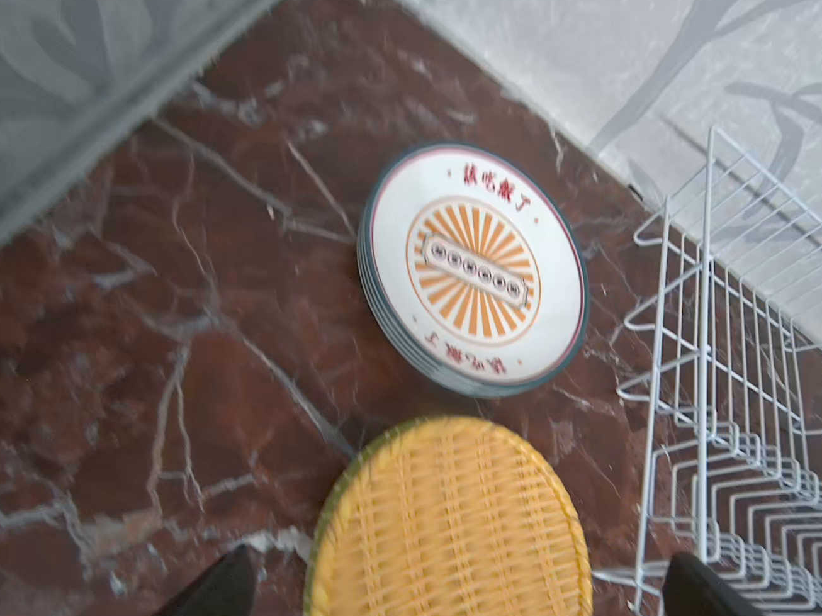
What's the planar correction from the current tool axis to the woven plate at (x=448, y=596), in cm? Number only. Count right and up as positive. -0.5, -16.1
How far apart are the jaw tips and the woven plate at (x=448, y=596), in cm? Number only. 19.1
